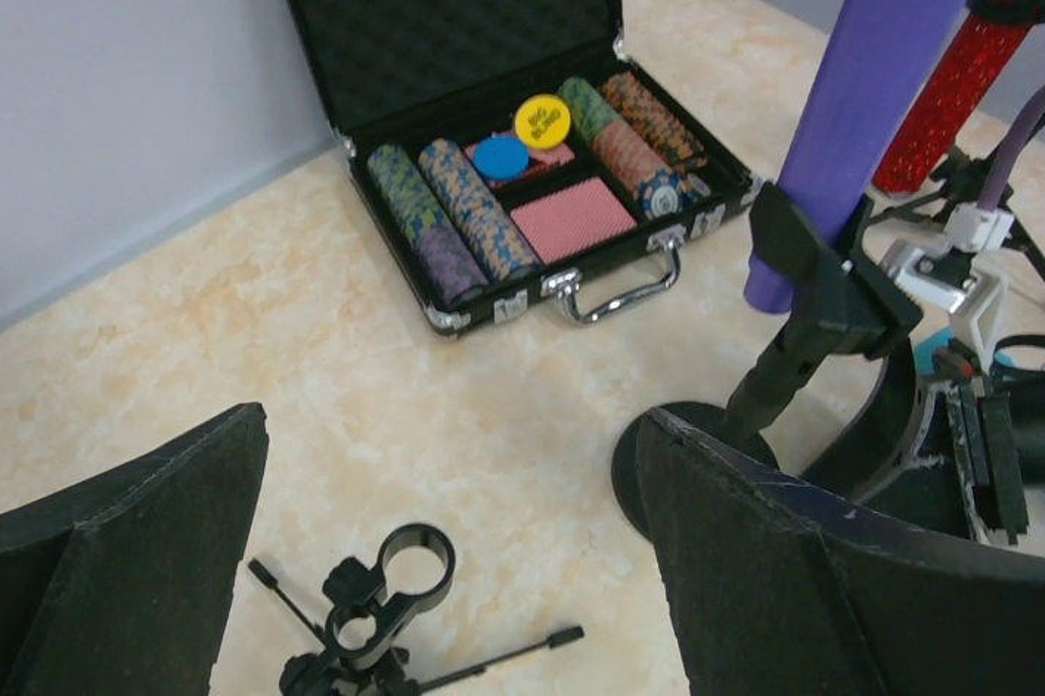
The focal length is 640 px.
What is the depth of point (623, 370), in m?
0.483
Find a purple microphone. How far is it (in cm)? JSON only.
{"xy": [896, 21], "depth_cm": 20.6}
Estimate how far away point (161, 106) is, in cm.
53.5
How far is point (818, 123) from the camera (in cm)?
23.8
